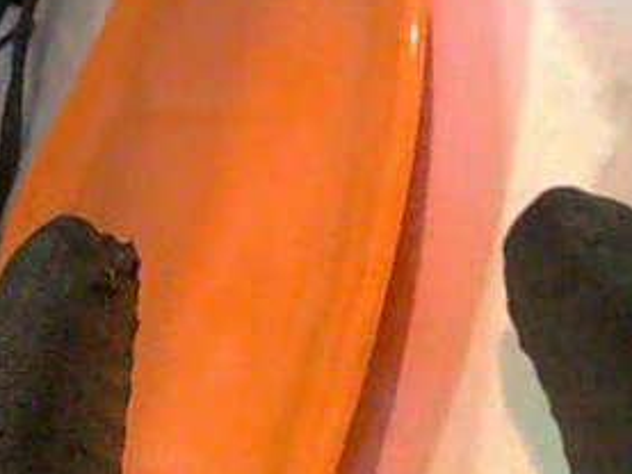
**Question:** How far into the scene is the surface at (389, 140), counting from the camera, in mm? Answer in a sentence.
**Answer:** From where the picture was taken, the surface at (389, 140) is about 142 mm away.

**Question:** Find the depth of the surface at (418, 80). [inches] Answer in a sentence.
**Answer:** The depth of the surface at (418, 80) is 5.7 in.

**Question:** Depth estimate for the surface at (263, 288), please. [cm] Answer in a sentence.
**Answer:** From the lens, the surface at (263, 288) is about 18.0 cm away.

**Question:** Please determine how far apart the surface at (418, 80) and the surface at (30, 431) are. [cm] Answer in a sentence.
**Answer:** The vector from the surface at (418, 80) to the surface at (30, 431) has a length of 9.4 cm.

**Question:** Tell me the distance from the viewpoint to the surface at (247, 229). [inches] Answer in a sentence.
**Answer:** Seen from the camera, the surface at (247, 229) lies at a depth of 7.8 in.

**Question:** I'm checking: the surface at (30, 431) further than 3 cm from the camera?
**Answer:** Yep.

